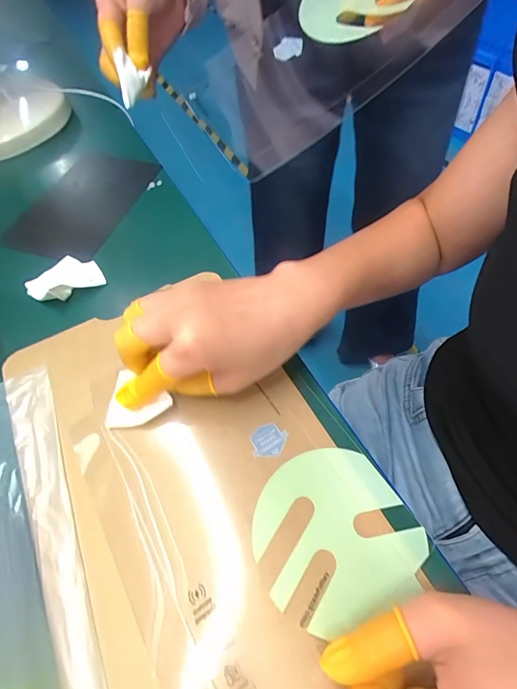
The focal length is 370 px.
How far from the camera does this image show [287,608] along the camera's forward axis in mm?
193

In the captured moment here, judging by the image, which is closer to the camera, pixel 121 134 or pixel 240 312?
pixel 240 312

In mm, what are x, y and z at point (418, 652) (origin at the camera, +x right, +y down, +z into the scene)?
(69, 133, 158)

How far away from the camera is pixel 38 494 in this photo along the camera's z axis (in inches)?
9.07

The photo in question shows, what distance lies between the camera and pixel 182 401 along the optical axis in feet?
0.806

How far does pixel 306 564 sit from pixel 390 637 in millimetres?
51

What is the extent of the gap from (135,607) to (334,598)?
0.352ft

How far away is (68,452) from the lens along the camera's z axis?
24.4cm

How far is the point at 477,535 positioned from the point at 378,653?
0.164 metres

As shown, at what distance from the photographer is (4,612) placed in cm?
19.4

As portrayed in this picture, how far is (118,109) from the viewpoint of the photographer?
0.531 meters

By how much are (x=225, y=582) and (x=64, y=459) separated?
0.129 meters

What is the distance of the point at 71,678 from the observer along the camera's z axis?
0.182m

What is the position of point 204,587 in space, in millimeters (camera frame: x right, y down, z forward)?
(-29, 133, 200)

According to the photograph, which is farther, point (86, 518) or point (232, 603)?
point (86, 518)

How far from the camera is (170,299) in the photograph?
221 mm

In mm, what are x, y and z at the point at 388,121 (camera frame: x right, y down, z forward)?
(211, -363, 597)

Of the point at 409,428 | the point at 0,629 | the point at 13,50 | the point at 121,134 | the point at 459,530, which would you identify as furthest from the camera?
the point at 121,134

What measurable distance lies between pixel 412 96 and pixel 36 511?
700mm

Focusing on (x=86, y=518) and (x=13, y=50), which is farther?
(x=13, y=50)

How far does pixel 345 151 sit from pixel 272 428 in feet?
1.935

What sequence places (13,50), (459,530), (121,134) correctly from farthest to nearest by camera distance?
(121,134), (13,50), (459,530)

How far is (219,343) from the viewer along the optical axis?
21.1 centimetres
